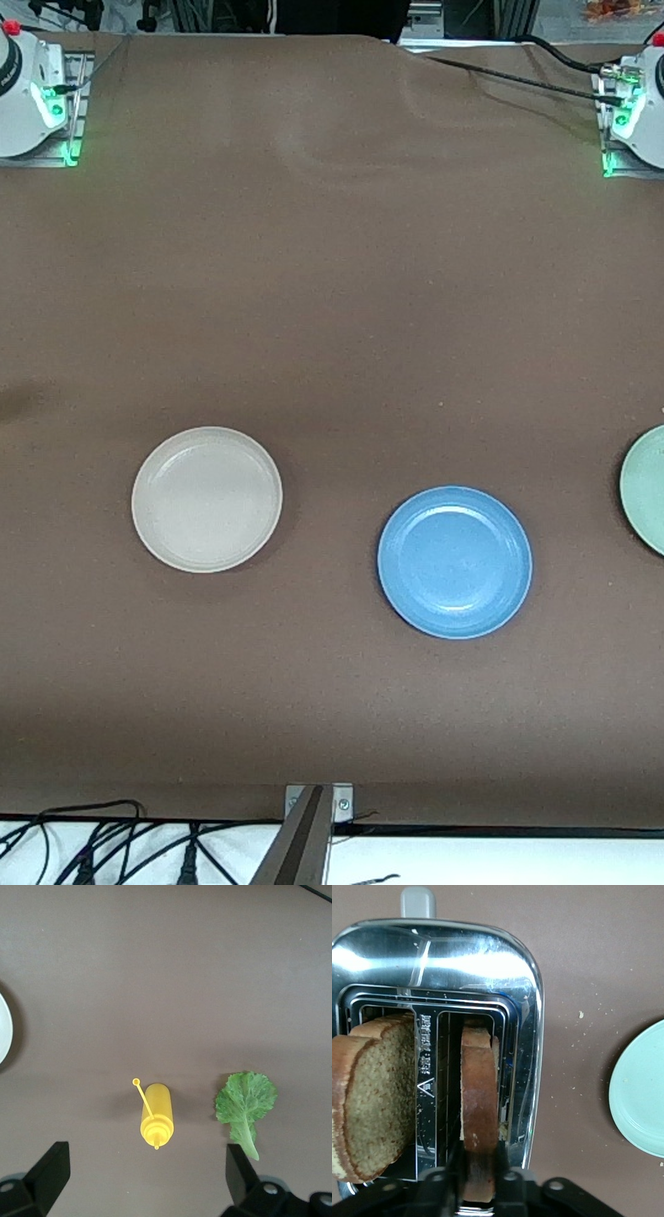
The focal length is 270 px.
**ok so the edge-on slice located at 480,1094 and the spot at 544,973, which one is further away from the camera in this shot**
the spot at 544,973

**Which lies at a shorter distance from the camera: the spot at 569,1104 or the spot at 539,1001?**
the spot at 539,1001

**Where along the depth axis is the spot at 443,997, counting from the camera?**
0.170m

